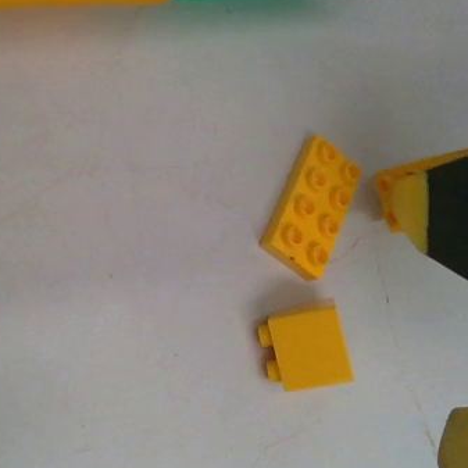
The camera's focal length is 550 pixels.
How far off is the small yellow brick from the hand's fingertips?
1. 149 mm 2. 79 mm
1
